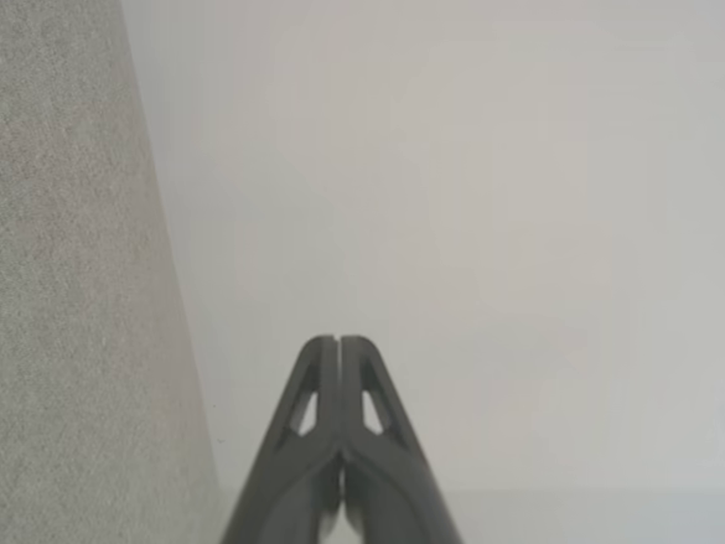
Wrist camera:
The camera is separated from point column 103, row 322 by 31.1 centimetres.
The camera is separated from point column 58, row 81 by 26.8 centimetres.
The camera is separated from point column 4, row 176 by 22.4 centimetres.
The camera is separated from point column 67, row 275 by 27.2 centimetres.
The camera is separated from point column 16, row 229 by 23.2 centimetres.
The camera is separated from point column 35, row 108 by 24.7 centimetres.
